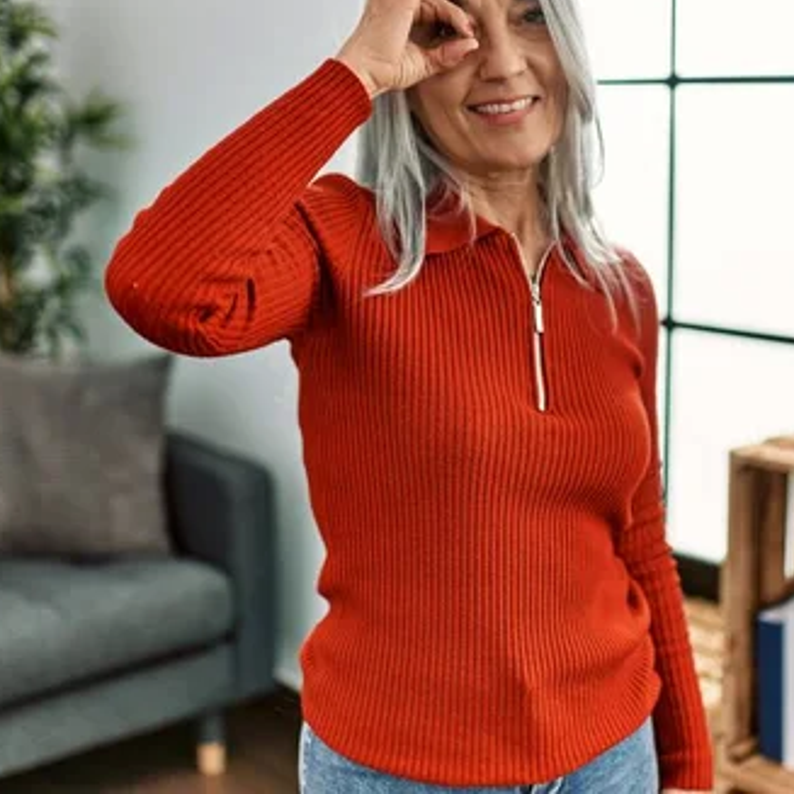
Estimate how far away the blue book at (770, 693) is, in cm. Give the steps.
Opposite edges: (769, 608), (767, 758)
Real span ≈ 21.6 cm
Span in pixels = √((769 − 767)² + (758 − 608)²) = 150 px
Focal length ≈ 1380 px
Distance = focal length × real span ÷ span in pixels = 1380 × 21.6 ÷ 150 = 198.7 cm
